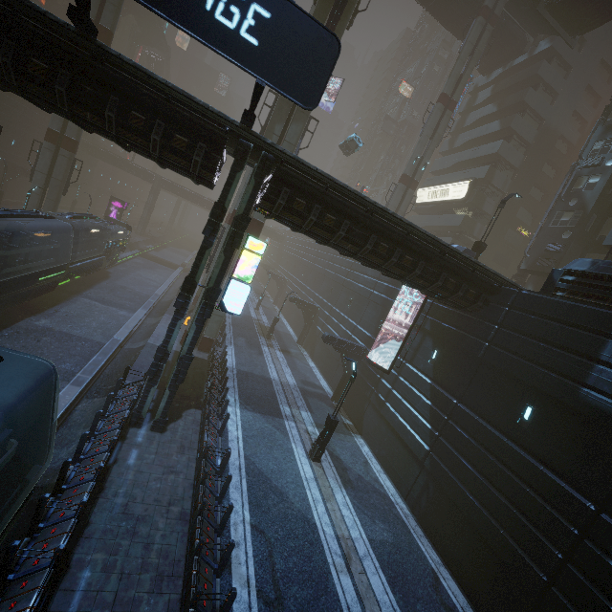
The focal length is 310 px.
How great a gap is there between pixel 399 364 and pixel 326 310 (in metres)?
14.1

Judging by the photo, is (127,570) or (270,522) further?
(270,522)

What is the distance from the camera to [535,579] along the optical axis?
10.0 m

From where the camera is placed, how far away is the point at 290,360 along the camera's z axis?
2884 cm

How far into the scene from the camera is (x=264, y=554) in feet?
32.5

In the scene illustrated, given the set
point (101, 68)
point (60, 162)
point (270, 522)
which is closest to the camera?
point (101, 68)

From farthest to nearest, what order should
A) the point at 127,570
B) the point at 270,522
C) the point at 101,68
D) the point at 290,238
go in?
the point at 290,238 > the point at 270,522 > the point at 101,68 > the point at 127,570

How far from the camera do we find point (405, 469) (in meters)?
16.4

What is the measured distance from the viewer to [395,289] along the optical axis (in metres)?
22.8

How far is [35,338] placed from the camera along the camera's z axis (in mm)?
17219

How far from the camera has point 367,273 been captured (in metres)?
27.5

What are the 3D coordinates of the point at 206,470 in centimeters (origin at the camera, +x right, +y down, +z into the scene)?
(-339, 559, 1037)

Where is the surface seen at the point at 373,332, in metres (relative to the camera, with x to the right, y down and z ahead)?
(5.23, 2.04, 23.75)

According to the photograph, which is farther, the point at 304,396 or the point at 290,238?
the point at 290,238

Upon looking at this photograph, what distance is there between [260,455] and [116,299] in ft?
69.5

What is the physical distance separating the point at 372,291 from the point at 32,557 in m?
23.3

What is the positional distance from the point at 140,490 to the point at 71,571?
275 centimetres

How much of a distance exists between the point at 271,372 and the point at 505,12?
148 feet

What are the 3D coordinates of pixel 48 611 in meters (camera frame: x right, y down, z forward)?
(-5.57, 6.60, 6.61)

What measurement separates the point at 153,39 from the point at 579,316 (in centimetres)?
9002

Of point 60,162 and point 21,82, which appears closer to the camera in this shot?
point 21,82

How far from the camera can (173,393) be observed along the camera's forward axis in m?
12.6

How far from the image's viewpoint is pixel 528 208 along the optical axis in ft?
125
